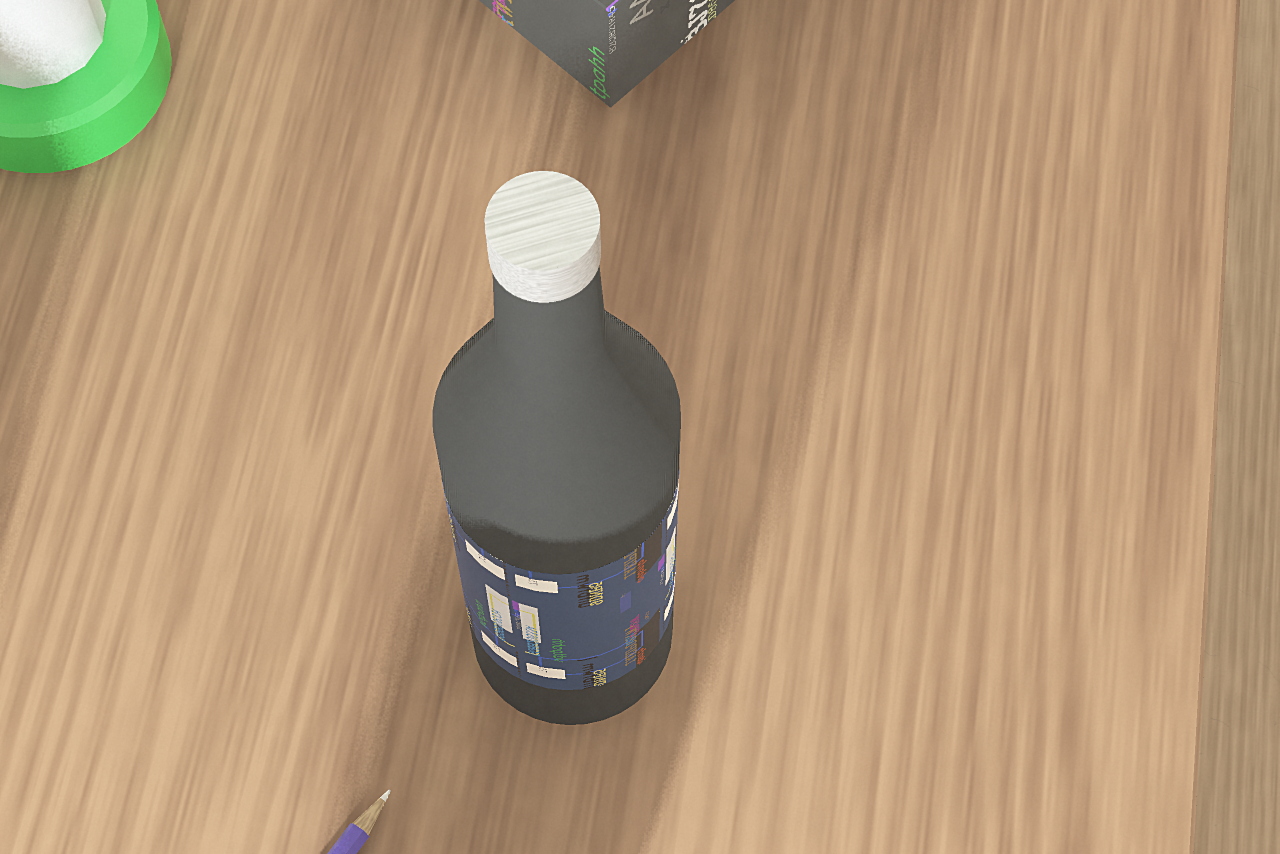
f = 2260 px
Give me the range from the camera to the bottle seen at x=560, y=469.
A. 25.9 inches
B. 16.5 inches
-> A. 25.9 inches
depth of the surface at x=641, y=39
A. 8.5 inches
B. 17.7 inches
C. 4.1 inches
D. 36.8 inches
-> D. 36.8 inches
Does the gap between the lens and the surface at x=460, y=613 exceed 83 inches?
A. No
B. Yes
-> A. No
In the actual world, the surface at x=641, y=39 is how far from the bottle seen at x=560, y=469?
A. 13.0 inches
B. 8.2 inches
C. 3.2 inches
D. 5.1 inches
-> A. 13.0 inches
